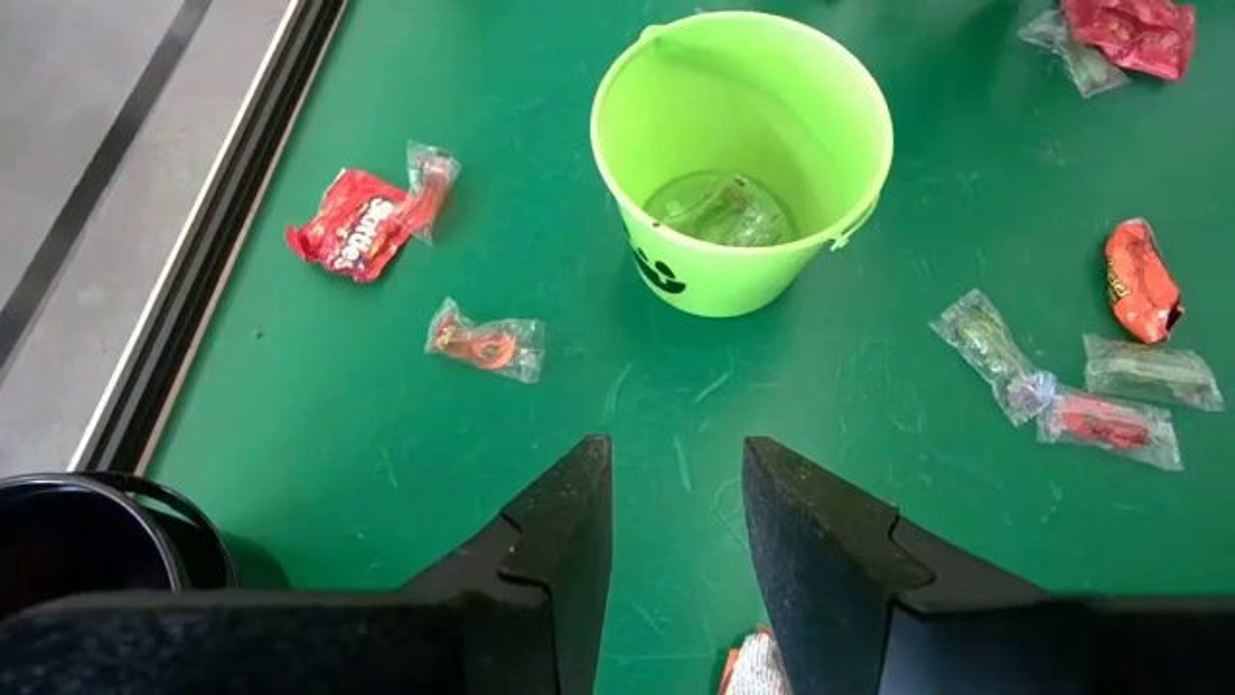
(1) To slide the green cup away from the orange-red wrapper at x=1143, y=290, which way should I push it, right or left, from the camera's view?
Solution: left
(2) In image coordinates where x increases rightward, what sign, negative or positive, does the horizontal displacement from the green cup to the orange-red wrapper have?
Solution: positive
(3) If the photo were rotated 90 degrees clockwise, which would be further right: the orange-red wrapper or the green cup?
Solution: the green cup
